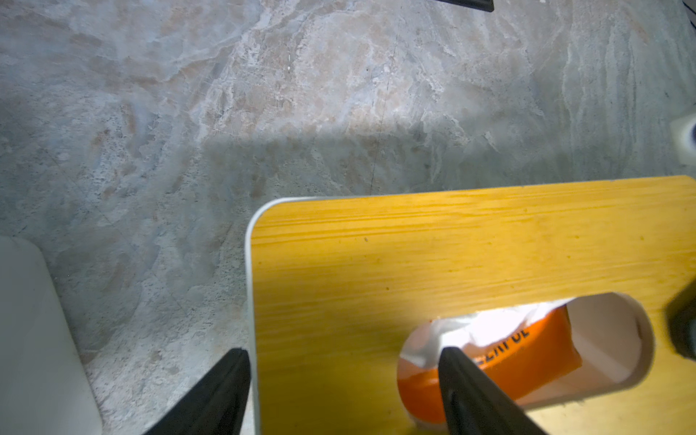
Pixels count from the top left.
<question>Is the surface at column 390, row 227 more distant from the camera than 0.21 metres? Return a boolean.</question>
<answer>false</answer>
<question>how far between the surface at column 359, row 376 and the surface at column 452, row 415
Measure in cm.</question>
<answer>3.6</answer>
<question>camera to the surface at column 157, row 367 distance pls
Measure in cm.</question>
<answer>14.9</answer>
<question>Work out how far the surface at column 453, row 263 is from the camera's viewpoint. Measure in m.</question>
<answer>0.097</answer>
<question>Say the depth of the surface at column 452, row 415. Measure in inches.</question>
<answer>3.3</answer>
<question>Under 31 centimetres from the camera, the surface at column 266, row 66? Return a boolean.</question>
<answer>true</answer>
